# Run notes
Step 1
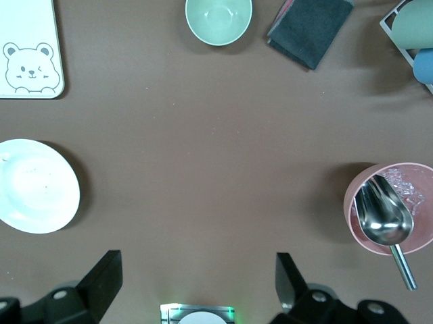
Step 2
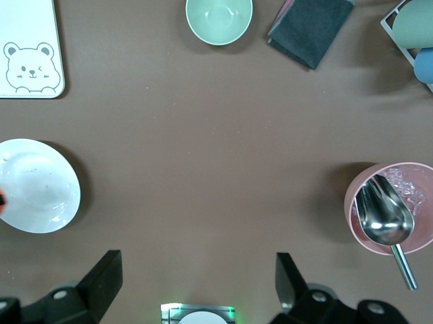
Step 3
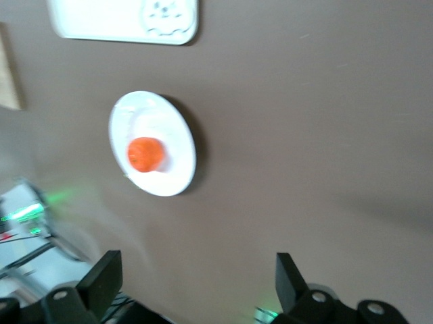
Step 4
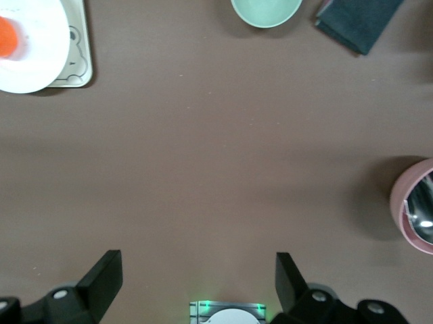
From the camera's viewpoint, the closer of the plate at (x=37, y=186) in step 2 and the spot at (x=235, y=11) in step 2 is the spot at (x=235, y=11) in step 2.
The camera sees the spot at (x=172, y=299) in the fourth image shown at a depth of 67 centimeters.
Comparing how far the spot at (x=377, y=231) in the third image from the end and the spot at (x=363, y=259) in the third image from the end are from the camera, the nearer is the spot at (x=377, y=231) in the third image from the end.
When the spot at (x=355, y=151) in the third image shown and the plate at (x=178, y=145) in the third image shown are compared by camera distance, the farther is the plate at (x=178, y=145) in the third image shown.
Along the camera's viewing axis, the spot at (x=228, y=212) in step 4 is 59 centimeters out.
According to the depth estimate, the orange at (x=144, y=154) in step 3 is 52 centimeters from the camera.
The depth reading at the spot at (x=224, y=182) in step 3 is 52 centimeters.
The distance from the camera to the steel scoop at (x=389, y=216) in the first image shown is 53 centimeters.
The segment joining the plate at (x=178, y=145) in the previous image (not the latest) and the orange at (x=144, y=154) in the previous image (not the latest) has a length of 7 centimeters.
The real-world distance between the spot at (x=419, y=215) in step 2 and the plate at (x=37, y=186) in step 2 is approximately 86 centimeters.
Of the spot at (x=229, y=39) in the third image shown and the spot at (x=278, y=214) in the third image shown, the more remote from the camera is the spot at (x=278, y=214) in the third image shown.
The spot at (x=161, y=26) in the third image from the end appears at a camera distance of 52 centimeters.
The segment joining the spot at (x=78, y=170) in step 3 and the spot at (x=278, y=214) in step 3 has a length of 61 centimeters.
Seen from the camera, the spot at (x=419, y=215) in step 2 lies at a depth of 56 centimeters.
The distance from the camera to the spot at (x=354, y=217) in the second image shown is 54 centimeters.
